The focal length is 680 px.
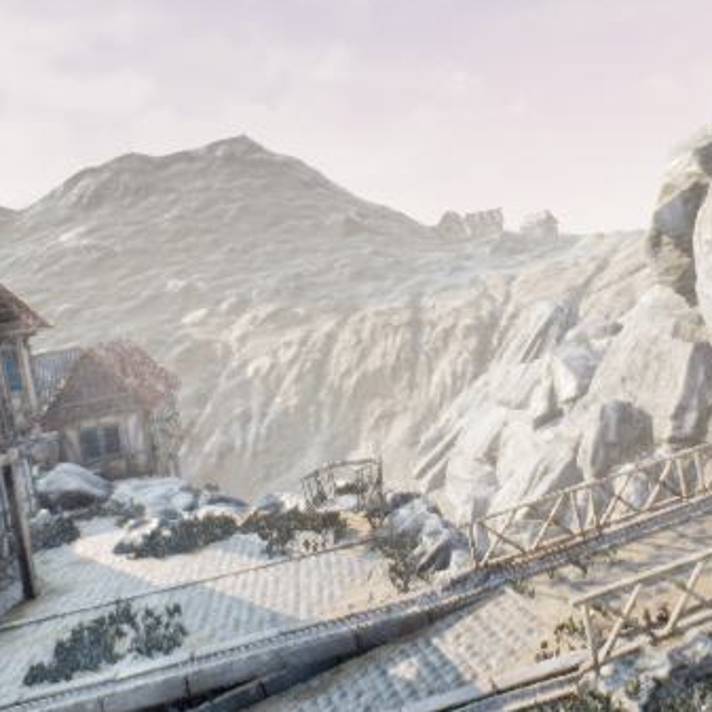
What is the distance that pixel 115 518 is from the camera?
1010 inches

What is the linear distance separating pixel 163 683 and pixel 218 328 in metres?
69.4

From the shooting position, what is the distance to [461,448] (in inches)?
1893

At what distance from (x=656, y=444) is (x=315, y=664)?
955 inches

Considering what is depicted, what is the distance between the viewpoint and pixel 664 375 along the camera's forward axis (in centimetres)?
3400

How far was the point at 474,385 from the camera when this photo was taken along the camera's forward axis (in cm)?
5720

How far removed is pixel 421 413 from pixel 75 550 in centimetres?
3746

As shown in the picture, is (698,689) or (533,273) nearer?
(698,689)

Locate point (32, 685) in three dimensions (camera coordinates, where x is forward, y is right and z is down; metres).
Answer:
(14.41, -6.01, 6.18)

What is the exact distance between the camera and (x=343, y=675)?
43.5 ft

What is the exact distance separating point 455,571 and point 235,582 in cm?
580

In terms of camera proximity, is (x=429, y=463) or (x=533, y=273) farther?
(x=533, y=273)

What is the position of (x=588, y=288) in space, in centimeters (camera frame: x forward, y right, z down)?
(6604, 2385, -694)

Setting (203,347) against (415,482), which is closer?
(415,482)

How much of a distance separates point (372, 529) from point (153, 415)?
1693cm

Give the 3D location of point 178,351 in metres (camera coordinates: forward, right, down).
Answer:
(74.55, -18.20, -0.80)

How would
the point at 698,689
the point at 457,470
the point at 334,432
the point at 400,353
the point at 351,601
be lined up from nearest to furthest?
1. the point at 698,689
2. the point at 351,601
3. the point at 457,470
4. the point at 334,432
5. the point at 400,353

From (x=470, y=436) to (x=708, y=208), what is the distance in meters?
23.0

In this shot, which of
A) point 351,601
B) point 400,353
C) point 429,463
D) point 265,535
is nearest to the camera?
point 351,601

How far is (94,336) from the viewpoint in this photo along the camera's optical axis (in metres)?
80.6

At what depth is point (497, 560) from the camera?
47.0ft

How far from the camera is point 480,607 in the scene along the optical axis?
1351cm

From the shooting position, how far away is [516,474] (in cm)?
3885
